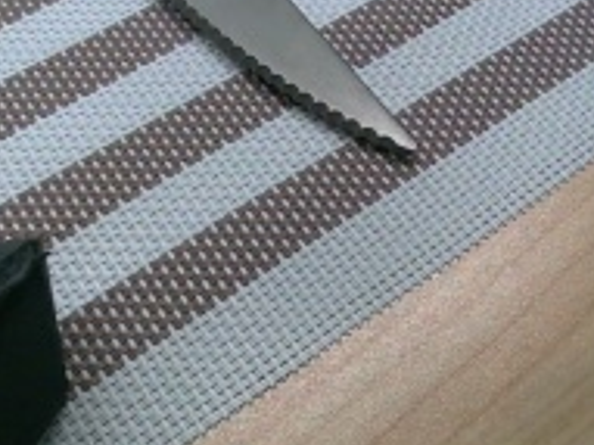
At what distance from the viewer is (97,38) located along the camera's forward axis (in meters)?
0.124

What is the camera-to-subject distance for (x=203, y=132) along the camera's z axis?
114mm

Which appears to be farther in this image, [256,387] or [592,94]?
[592,94]

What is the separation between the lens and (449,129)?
0.366ft

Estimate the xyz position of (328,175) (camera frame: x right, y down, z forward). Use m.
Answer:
(0.005, -0.007, 0.109)

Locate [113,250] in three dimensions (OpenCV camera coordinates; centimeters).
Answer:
(-2.8, 0.4, 10.5)

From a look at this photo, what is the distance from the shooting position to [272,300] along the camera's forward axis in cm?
9.9

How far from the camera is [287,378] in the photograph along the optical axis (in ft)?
0.309

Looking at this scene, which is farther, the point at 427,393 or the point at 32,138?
the point at 32,138

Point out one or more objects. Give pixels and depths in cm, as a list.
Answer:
- striped placemat (1, 101): 11.9 cm

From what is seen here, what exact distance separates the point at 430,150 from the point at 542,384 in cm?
4.1

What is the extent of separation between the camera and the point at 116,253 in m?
0.105

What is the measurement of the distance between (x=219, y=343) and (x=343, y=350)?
0.059ft

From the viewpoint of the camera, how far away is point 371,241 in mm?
103

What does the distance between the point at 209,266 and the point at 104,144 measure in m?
0.029

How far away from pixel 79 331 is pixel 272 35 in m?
0.059

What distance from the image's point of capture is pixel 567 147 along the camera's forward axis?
0.357ft
